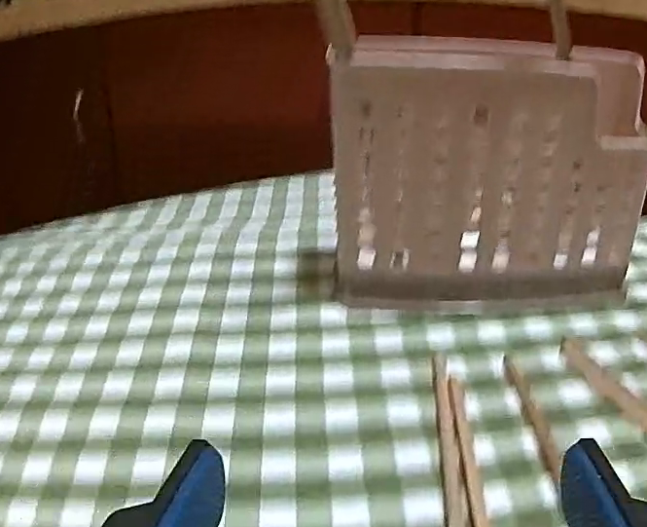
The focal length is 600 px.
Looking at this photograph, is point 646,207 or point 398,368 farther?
point 646,207

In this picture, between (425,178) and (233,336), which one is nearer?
(425,178)

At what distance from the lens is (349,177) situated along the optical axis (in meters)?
0.31

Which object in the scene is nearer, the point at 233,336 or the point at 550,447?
the point at 550,447

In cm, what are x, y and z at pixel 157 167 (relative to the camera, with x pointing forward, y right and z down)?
(71.1, -20.5, -11.8)

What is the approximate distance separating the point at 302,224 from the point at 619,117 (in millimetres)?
241

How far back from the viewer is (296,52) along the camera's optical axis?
0.64 meters

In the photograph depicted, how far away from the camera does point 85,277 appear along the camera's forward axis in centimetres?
39.9

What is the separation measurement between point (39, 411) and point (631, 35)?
0.70 m

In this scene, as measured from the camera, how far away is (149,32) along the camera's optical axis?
2.069ft

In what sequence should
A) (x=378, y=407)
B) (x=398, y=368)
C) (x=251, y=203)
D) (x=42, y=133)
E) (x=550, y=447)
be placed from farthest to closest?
1. (x=42, y=133)
2. (x=251, y=203)
3. (x=398, y=368)
4. (x=378, y=407)
5. (x=550, y=447)

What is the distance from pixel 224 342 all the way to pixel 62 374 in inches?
3.71

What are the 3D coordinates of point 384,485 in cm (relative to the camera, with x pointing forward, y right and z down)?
(23.4, 2.4, 9.1)

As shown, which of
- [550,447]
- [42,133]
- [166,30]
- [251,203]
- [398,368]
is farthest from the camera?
[42,133]

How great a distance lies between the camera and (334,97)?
293 mm

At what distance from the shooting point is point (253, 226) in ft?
1.51

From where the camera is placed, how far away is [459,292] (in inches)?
13.34

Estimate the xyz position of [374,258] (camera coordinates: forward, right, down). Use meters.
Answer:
(0.334, 0.028, -0.003)

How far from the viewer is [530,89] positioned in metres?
0.28

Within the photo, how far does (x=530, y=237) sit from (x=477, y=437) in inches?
4.88

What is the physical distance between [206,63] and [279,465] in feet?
1.71

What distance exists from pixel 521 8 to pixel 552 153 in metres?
0.40

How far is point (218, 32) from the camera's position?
63.1 centimetres
